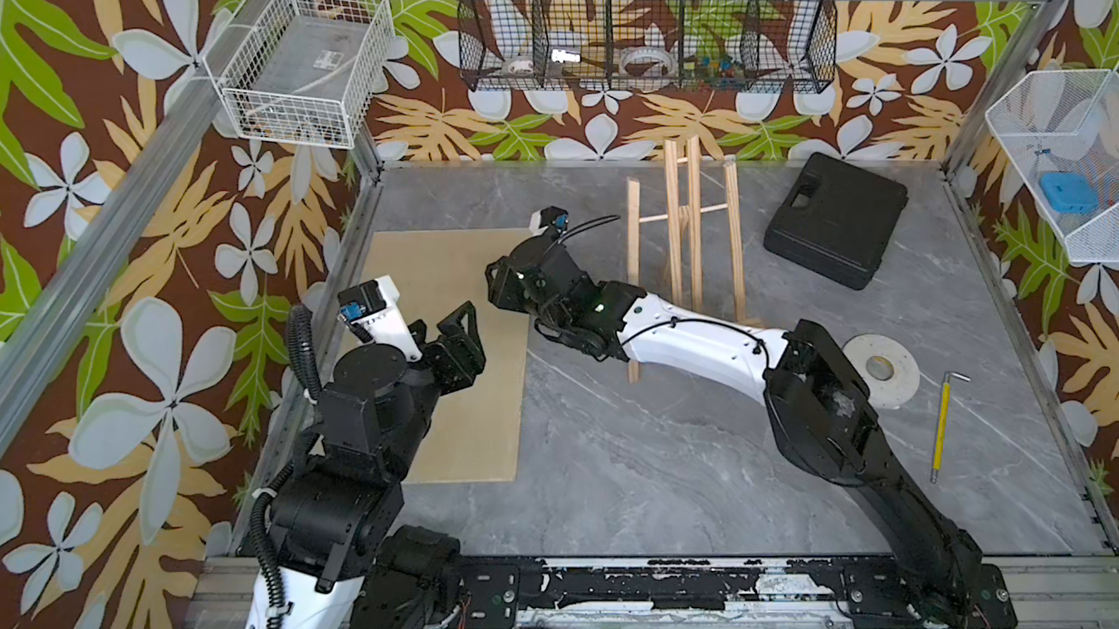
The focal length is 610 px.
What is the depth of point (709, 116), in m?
1.183
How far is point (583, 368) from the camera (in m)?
0.950
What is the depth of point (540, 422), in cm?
90.1
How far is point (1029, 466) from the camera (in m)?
0.864
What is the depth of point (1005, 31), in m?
1.036
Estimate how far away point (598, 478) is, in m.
0.853
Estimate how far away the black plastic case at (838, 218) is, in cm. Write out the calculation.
Physical size ≈ 20.0 cm
Edges: (787, 193), (888, 244)
Size in pixels = √((888 − 787)² + (244 − 193)²) = 113 px
Distance = focal length × physical size ÷ size in pixels = 610 × 20.0 ÷ 113 = 108.0 cm
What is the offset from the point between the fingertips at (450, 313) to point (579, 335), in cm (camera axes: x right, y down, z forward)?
15.1, 2.2, -2.1
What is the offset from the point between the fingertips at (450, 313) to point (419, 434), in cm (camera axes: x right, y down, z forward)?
1.5, 9.0, -14.6
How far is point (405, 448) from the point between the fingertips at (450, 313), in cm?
19.4
